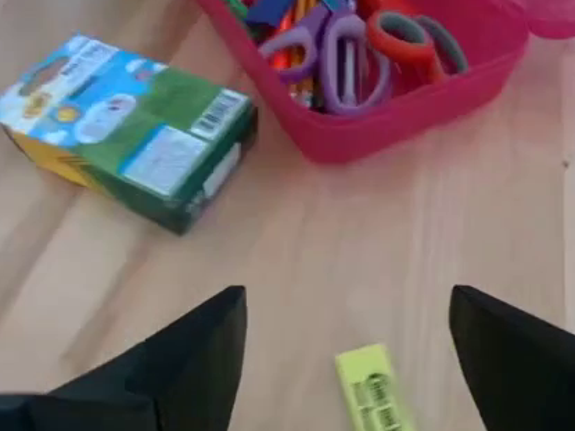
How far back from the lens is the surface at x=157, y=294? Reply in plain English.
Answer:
Looks like 199 millimetres.
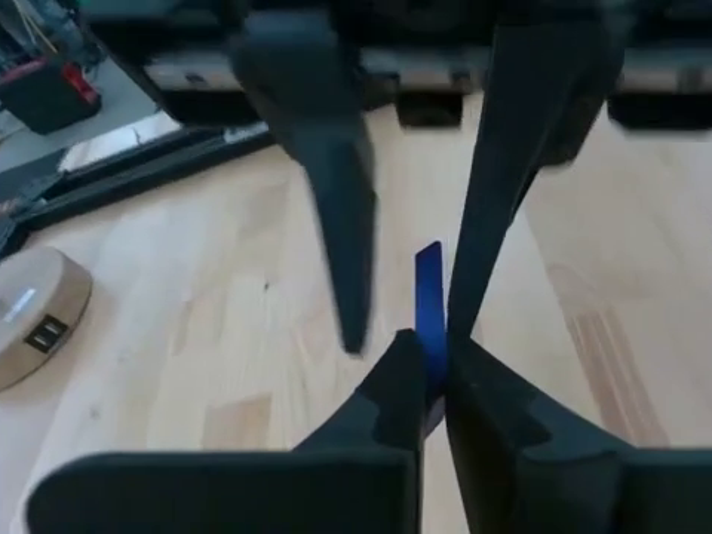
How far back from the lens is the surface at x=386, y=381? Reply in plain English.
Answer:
Looks like 79 millimetres.
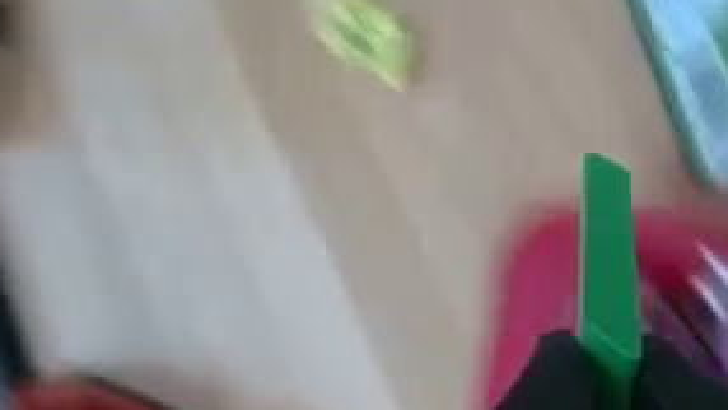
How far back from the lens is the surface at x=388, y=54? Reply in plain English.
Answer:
Looks like 285 millimetres.
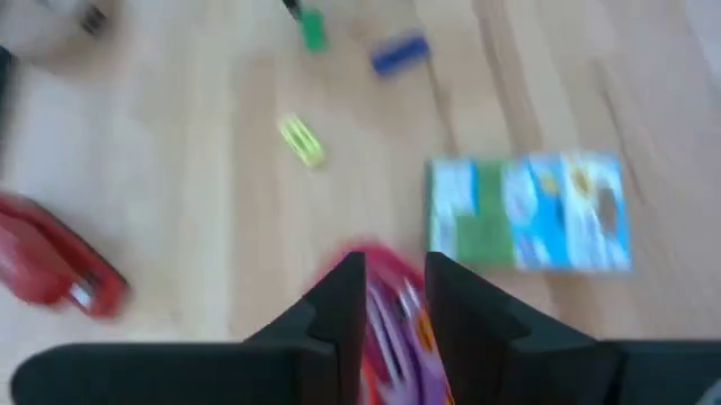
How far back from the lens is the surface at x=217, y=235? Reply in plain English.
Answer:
Looks like 311 millimetres.
